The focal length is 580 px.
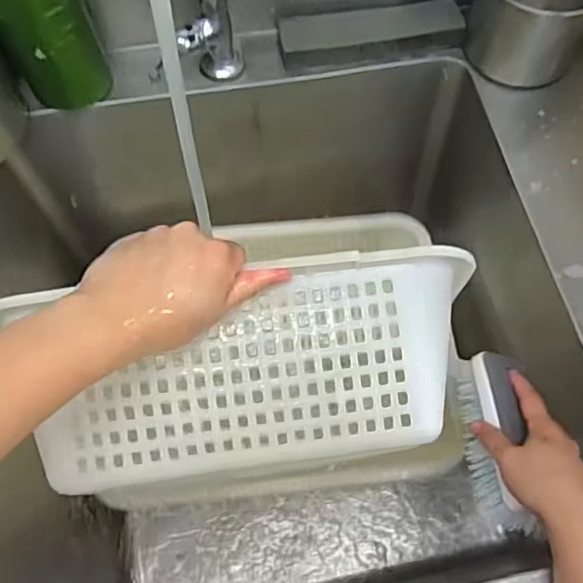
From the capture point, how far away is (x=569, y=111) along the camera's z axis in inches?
23.96

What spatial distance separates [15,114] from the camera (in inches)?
23.59

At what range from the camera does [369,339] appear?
0.376 metres

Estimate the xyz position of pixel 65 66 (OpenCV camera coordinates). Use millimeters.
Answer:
(-211, -211, 581)

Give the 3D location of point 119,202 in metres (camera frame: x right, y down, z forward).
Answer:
(-0.221, -0.115, 0.786)

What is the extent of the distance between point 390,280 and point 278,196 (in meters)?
0.463

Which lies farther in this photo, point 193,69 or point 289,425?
point 193,69

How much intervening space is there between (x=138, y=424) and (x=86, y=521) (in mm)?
342

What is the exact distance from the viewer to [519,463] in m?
0.439

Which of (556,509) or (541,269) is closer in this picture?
(556,509)

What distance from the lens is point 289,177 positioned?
2.616ft

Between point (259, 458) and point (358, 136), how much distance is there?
1.626ft

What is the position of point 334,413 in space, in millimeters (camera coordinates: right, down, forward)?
(28, 80, 373)

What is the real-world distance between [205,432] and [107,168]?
487mm

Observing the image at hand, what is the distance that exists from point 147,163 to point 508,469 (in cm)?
57.4

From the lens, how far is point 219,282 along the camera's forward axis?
347 mm

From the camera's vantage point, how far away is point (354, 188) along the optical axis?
32.24 inches

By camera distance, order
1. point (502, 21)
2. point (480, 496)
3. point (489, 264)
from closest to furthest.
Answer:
point (480, 496) → point (502, 21) → point (489, 264)

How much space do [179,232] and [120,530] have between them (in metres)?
0.547

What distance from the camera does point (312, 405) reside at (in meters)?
0.372

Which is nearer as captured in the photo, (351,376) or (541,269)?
(351,376)

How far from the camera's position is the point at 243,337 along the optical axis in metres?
0.375

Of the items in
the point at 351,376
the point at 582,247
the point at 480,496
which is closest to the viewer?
the point at 351,376
